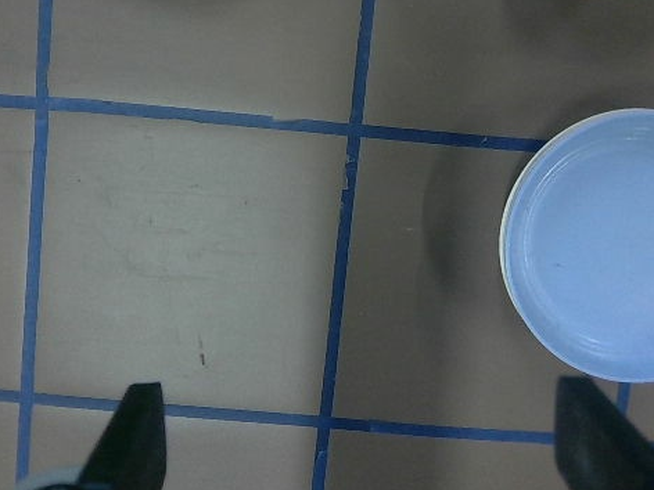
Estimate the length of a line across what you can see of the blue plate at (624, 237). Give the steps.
Actual span: about 20.2 cm
Opposite edges: (622, 111), (622, 379)
Span in pixels = 379 - 111 = 268 px
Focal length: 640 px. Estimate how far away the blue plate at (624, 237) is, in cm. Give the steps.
Distance from the camera = focal length * actual span / span in pixels = 640 * 20.2 / 268 = 48.2 cm
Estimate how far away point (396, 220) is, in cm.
50.8
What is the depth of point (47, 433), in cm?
52.2
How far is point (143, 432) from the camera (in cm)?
13.0
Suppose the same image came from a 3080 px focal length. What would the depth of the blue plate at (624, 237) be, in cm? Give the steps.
Distance from the camera = focal length * actual span / span in pixels = 3080 * 20.2 / 268 = 232.1 cm
